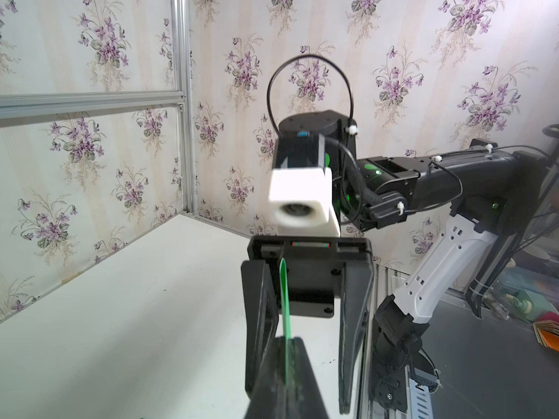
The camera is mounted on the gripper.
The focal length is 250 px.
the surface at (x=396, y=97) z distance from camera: 25 inches
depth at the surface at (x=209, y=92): 33 inches
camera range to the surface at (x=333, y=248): 8 inches
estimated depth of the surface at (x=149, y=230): 35 inches
